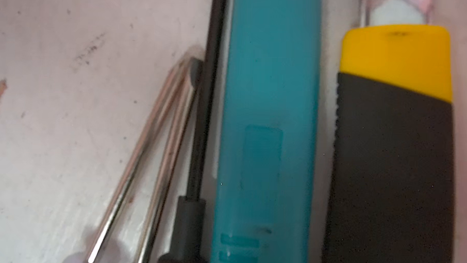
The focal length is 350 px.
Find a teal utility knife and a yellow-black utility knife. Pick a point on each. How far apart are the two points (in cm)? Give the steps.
Teal utility knife: pixel (270, 165), depth ≈ 9.8 cm
Yellow-black utility knife: pixel (391, 175), depth ≈ 9.3 cm
Offset in the image plane ≈ 3.2 cm
Depth offset = 9.8 - 9.3 = 0.5 cm
Total distance = sqrt(offset in the image plane^2 + depth offset^2) = sqrt(3.2^2 + 0.5^2) = 3.2 cm
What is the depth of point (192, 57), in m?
0.11
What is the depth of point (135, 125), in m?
0.11
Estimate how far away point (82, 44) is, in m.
0.11
